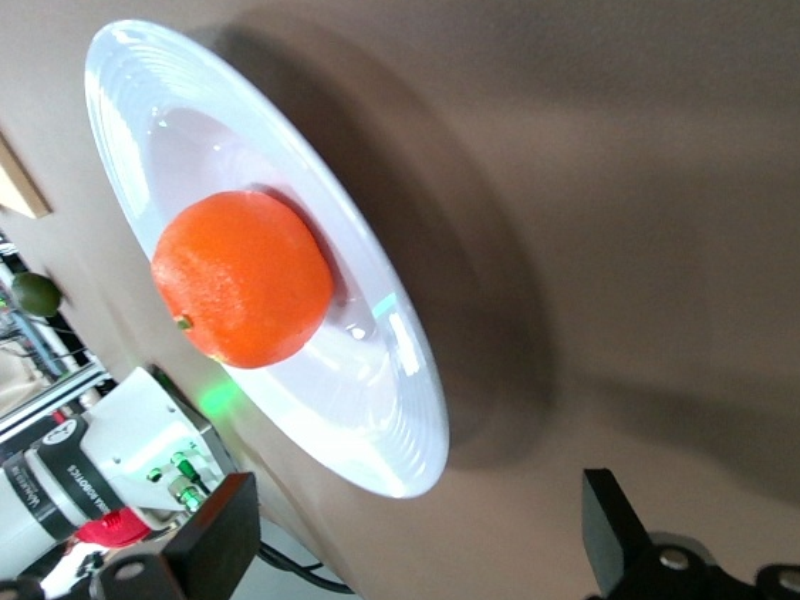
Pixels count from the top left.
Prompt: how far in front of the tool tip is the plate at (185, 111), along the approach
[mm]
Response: Roughly 55 millimetres

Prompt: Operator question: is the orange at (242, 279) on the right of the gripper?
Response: No

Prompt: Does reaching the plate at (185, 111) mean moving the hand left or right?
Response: Left

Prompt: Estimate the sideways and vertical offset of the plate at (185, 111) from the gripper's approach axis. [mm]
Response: Left by 91 millimetres; up by 116 millimetres

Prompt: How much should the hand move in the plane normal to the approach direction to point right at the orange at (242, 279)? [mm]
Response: Left by 69 millimetres; up by 54 millimetres

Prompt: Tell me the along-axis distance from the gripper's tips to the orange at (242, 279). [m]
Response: Roughly 0.047 metres

